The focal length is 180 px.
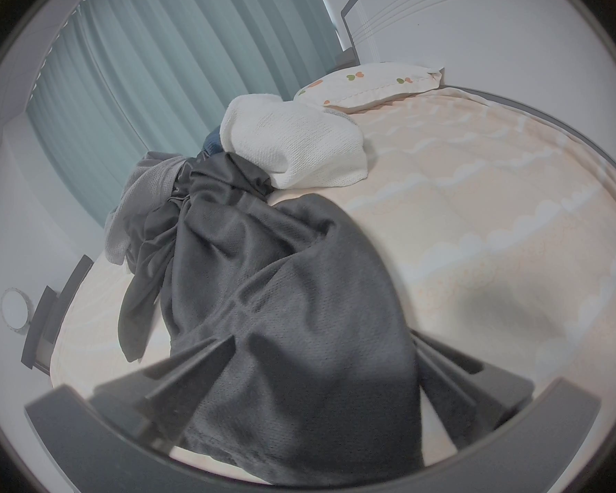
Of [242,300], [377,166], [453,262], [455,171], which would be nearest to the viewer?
[453,262]

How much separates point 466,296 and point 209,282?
0.177 m

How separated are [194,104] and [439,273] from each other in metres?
1.651

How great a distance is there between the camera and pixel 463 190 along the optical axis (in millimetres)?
114

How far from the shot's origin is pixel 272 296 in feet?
0.330

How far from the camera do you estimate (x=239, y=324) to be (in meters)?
0.099

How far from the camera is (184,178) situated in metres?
0.229

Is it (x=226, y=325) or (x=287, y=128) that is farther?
(x=287, y=128)

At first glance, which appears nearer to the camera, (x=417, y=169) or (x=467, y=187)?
(x=467, y=187)

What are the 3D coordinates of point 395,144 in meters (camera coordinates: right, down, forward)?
(0.114, -0.131, 0.198)

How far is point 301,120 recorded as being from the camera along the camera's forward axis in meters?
0.153

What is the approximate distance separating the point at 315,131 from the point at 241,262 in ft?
0.451

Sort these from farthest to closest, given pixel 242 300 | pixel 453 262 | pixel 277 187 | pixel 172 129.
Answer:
pixel 172 129 → pixel 277 187 → pixel 242 300 → pixel 453 262

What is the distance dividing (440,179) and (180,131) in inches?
67.33

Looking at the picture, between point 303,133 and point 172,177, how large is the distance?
8.38 inches

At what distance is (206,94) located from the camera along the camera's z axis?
0.927m

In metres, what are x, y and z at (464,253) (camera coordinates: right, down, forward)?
(0.095, 0.004, 0.087)

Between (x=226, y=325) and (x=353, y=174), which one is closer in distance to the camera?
(x=226, y=325)

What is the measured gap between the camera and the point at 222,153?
0.180m

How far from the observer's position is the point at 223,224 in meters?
0.150

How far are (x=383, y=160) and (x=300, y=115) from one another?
0.103m

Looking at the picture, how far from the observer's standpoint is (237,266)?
0.134 metres

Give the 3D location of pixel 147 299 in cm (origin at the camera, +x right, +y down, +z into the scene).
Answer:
(-17.6, 5.9, 15.1)
